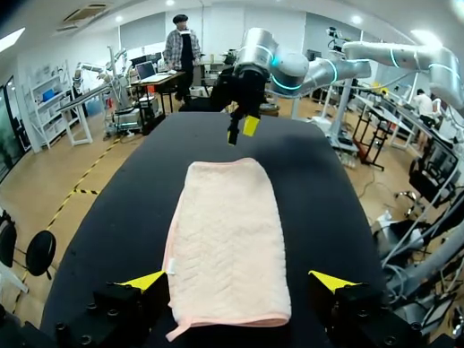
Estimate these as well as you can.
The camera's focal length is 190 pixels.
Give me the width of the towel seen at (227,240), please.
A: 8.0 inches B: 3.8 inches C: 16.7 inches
A: 8.0 inches

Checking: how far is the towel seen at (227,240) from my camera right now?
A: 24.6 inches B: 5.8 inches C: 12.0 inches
C: 12.0 inches

